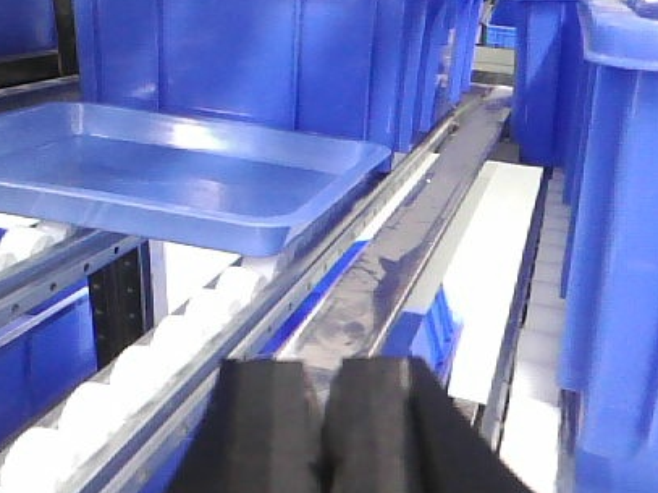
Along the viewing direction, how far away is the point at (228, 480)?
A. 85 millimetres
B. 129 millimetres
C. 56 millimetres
A.
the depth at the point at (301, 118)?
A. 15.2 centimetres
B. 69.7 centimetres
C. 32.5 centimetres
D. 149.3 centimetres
B.
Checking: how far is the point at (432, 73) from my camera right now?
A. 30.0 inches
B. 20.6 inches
A.
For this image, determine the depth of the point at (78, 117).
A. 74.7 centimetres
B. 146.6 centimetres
A.
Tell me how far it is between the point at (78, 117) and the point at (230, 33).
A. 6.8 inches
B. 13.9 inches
A.
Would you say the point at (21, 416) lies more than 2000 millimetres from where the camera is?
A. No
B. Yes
A.
